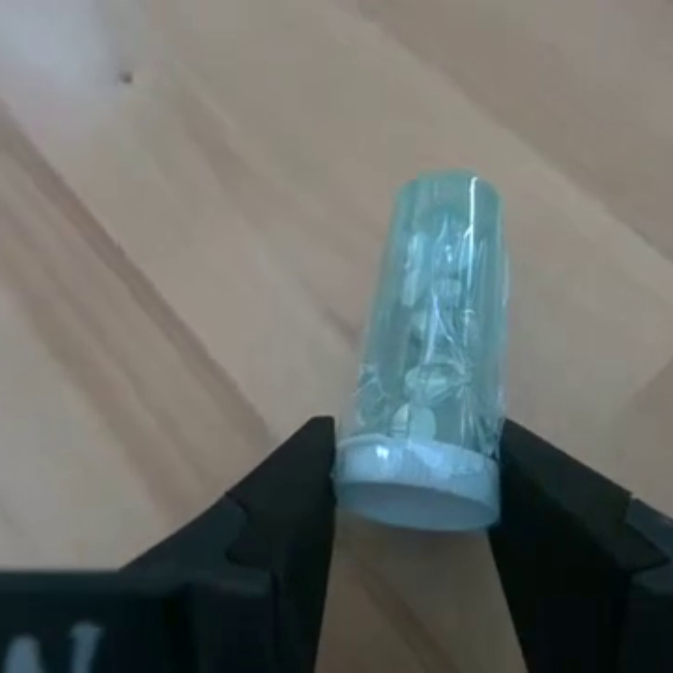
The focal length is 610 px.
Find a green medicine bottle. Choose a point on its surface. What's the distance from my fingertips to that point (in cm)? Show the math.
Where the fingertips would meet: at (416, 440), depth ≈ 10.9 cm
Green medicine bottle: at (436, 318), depth ≈ 10.2 cm
Forward = object depth − fingertip depth = 10.2 − 10.9 = -0.7 cm
Right of the fingertips ≈ 0.3 cm
Down from the fingertips ≈ -2.1 cm
Distance = √(forward² + right² + down²) = √((-0.7)² + 0.3² + (-2.1)²) = 2.2 cm
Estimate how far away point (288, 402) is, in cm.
12.3
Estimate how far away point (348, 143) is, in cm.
15.2
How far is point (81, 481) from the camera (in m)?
0.116
